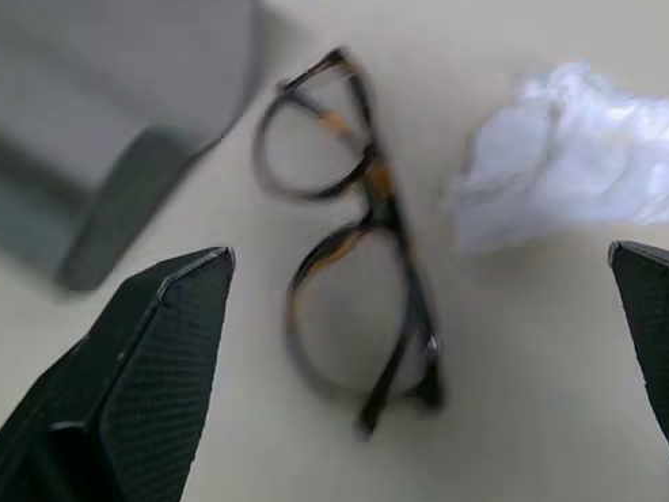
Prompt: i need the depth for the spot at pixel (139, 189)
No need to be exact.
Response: 18 cm, roughly.

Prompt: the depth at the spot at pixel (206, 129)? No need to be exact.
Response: Approximately 20 cm.

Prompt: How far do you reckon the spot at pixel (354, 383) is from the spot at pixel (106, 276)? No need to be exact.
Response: Close to 9 cm.

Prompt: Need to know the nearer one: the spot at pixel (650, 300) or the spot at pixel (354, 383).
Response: It looks like the spot at pixel (650, 300) is nearer.

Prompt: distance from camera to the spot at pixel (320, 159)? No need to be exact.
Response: Maybe 20 cm.

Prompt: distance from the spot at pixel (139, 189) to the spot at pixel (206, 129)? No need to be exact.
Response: The distance is about 4 cm.

